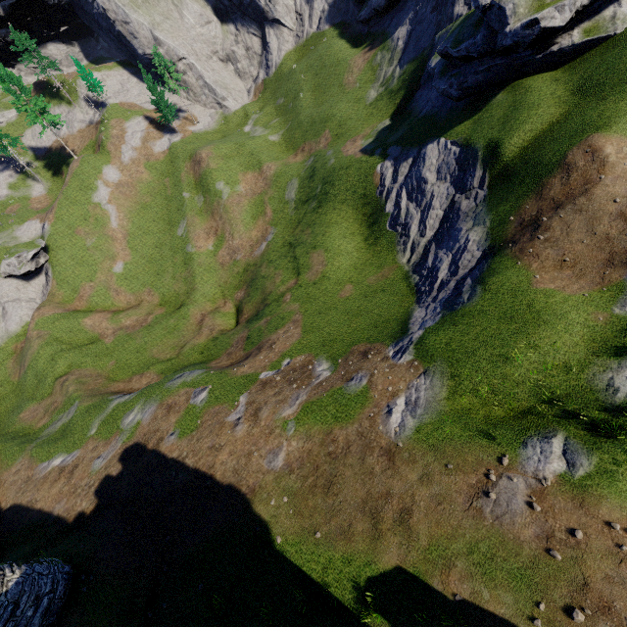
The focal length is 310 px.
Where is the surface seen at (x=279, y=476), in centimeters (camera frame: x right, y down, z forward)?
(-198, 957, 1839)

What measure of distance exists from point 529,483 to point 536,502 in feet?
2.25

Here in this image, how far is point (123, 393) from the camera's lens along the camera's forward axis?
3309 cm

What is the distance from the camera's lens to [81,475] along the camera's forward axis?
24672 mm

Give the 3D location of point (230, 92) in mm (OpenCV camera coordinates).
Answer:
(-16289, -43470, 61688)

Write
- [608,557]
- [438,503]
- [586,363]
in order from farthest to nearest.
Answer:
[586,363] > [438,503] > [608,557]

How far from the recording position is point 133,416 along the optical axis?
88.5ft

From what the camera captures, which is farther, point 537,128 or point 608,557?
point 537,128

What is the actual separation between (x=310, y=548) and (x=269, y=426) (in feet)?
24.7

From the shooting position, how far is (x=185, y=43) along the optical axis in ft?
191

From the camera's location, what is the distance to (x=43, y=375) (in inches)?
1481

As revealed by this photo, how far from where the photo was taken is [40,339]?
4056 centimetres

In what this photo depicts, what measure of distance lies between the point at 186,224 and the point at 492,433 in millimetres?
49112

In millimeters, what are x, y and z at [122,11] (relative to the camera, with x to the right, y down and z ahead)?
(-33392, -52963, 54938)

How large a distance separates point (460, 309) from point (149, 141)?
6200cm

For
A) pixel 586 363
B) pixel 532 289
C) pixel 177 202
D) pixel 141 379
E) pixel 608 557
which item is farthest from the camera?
pixel 177 202

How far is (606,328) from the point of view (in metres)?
15.6

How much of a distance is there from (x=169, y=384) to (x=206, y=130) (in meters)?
51.8

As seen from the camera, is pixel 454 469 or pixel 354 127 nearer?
pixel 454 469

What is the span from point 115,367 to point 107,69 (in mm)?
62743

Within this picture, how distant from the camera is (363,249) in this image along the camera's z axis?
35.0 m

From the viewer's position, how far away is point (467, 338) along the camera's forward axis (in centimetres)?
1880
